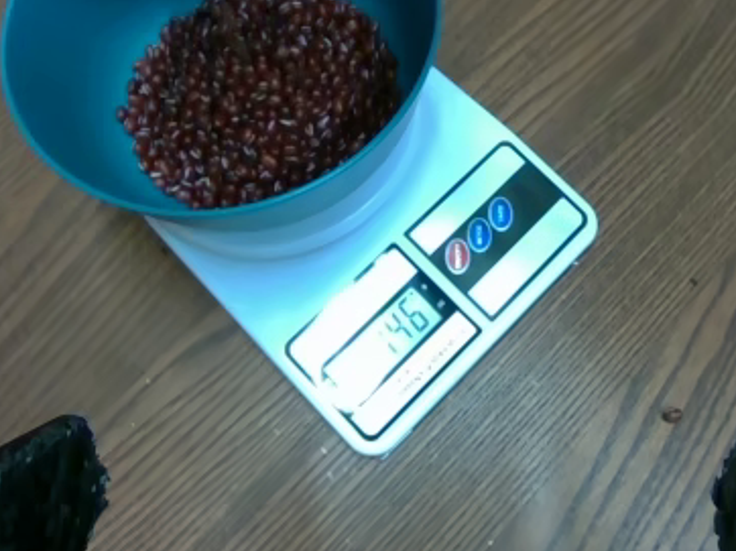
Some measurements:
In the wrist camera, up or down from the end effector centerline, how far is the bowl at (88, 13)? 2.8 centimeters up
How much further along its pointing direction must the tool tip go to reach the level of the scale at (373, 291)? about 17.8 centimeters
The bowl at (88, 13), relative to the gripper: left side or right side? left
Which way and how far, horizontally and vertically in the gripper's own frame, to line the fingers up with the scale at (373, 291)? 2.2 centimeters left, 8.4 centimeters down
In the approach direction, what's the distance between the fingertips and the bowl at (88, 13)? about 22.4 centimeters
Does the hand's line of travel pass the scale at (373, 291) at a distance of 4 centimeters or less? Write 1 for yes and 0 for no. 0
